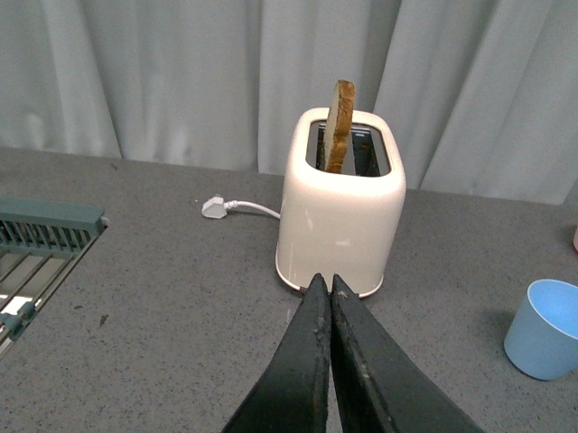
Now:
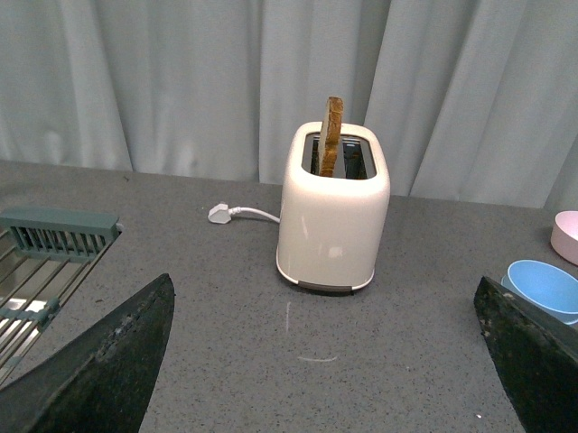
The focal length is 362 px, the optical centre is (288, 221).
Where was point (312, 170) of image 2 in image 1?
[318, 164]
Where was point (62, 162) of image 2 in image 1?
[45, 148]
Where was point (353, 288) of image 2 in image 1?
[361, 295]
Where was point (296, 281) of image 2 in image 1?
[297, 287]
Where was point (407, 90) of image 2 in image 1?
[423, 74]
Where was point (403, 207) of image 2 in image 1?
[413, 201]
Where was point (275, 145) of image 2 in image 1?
[276, 133]
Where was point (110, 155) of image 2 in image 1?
[97, 141]
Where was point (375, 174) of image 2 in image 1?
[389, 171]
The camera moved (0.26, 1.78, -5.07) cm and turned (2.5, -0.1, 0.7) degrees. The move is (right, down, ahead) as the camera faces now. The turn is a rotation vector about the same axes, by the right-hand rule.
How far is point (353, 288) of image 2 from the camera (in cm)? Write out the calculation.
Match in image 1: (361, 295)
Lens distortion: small
With the camera's turn undone = (361, 295) rotated by (-2.5, 0.1, -0.7) degrees = (363, 311)
Disparity in y = 311 - 288 = 23 px
Pixels from centre = 311 - 221 = 90 px
Depth = (focal length × move down - pixels from centre × move ahead) / disparity = (362 × 1.78 - 90 × (-5.07)) / 23 = (644.36 - (-456.3)) / 23 = 1100.66 / 23 = 47.9 cm
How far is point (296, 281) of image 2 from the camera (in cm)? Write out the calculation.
Match in image 1: (297, 287)
Lens distortion: small
With the camera's turn undone = (297, 287) rotated by (-2.5, 0.1, -0.7) degrees = (299, 303)
Disparity in y = 303 - 281 = 22 px
Pixels from centre = 303 - 221 = 82 px
Depth = (focal length × move down - pixels from centre × move ahead) / disparity = (362 × 1.78 - 82 × (-5.07)) / 22 = (644.36 - (-415.74)) / 22 = 1060.1 / 22 = 48.2 cm
